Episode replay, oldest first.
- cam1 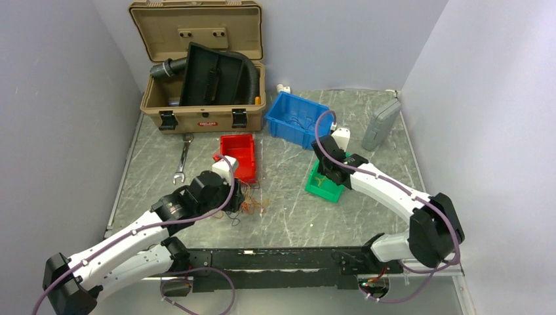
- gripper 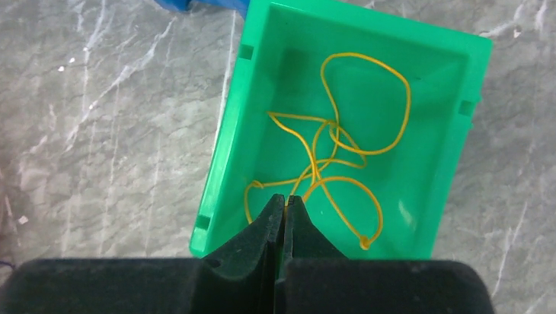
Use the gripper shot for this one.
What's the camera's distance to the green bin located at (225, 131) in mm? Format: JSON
{"result_mm": 168}
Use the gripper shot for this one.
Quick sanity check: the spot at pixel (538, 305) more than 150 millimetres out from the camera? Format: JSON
{"result": true}
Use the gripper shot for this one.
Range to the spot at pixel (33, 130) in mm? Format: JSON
{"result_mm": 263}
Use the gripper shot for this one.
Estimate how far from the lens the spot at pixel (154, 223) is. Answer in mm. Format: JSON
{"result_mm": 259}
